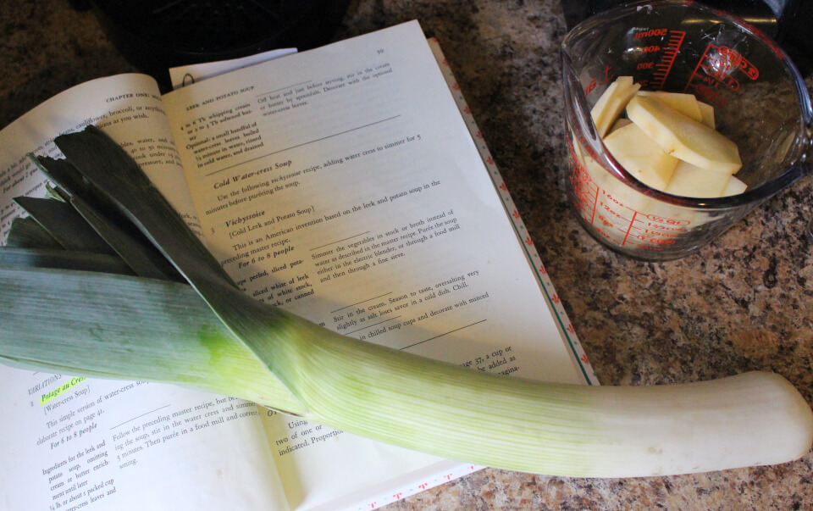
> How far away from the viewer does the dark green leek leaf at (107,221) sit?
The dark green leek leaf at (107,221) has a depth from the camera of 0.395 meters.
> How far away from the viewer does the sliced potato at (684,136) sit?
The sliced potato at (684,136) has a depth from the camera of 0.408 meters.
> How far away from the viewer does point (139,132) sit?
Point (139,132) has a depth from the camera of 0.466 meters.
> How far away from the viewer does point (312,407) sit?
Point (312,407) has a depth from the camera of 0.386 meters.
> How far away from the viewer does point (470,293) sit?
Point (470,293) has a depth from the camera of 0.447 meters.
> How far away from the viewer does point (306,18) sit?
Point (306,18) has a depth from the camera of 0.491 meters.
